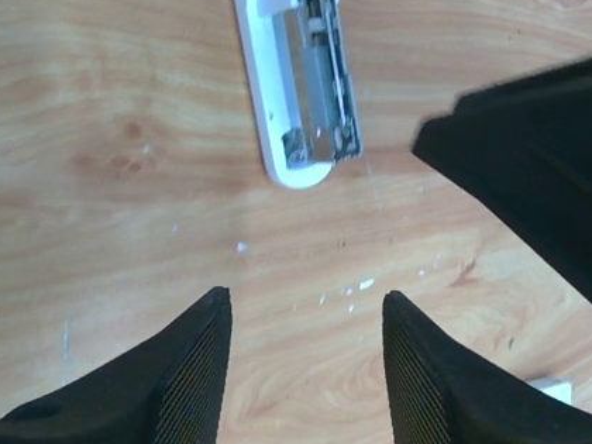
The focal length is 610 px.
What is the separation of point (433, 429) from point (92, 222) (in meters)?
0.137

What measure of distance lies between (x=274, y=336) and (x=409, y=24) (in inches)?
5.92

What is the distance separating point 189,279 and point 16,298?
2.23 inches

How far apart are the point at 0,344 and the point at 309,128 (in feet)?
0.388

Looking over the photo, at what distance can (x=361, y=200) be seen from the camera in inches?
10.37

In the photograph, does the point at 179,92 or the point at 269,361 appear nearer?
the point at 179,92

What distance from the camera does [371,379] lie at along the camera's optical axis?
0.911ft

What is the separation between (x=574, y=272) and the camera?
0.160 m

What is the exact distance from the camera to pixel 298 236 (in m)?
0.243

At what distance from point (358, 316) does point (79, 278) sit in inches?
4.98

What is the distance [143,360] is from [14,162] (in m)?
0.101

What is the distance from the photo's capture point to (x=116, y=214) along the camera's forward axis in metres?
0.194

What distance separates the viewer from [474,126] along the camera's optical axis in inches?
6.78

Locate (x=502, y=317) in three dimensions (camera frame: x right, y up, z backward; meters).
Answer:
(0.118, -0.055, -0.345)

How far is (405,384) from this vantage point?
0.342 feet

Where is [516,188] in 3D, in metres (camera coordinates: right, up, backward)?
(0.062, 0.010, -0.171)

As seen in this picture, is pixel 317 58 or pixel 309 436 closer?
pixel 317 58

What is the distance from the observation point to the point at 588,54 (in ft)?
1.268

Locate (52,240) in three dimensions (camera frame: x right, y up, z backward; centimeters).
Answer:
(-7.2, -0.5, -18.2)

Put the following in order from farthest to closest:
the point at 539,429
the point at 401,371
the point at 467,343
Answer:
the point at 467,343
the point at 401,371
the point at 539,429

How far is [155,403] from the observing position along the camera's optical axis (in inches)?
3.13

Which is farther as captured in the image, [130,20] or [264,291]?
[264,291]

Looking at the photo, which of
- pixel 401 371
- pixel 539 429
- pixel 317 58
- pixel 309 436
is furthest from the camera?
pixel 309 436
